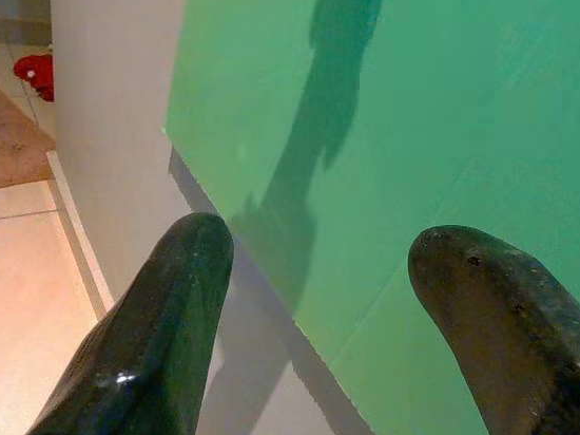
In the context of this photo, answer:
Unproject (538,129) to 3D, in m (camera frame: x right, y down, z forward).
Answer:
(0.098, -0.035, 0.166)

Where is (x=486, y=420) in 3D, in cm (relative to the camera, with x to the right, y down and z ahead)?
(3.7, 3.8, 8.0)

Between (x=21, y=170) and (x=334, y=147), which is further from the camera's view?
(x=21, y=170)

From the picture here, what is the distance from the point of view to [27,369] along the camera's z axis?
0.799m

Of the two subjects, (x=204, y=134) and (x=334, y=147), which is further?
(x=204, y=134)

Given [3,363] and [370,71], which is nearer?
[370,71]

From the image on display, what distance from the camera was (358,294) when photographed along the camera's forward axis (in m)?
0.257

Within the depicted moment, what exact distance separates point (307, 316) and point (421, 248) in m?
0.211

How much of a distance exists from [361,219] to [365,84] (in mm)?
75

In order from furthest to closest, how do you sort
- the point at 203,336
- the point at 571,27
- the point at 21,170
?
the point at 21,170 > the point at 571,27 > the point at 203,336

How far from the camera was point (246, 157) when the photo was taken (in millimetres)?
329

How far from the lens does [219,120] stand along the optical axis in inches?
13.74

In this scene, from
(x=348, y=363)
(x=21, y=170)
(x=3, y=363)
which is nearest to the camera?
(x=348, y=363)

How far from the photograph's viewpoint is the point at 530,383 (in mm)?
64

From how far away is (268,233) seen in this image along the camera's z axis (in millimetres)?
323

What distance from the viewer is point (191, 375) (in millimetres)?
72

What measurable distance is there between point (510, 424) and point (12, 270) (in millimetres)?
1052

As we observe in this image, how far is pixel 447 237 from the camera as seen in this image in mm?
89

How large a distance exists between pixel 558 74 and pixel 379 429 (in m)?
0.212

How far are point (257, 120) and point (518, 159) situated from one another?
18.6 cm

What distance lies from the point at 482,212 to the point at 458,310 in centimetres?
11.7

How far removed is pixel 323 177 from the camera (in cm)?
26.5

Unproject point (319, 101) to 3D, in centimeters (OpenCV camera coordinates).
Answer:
(1.7, -7.1, 25.8)
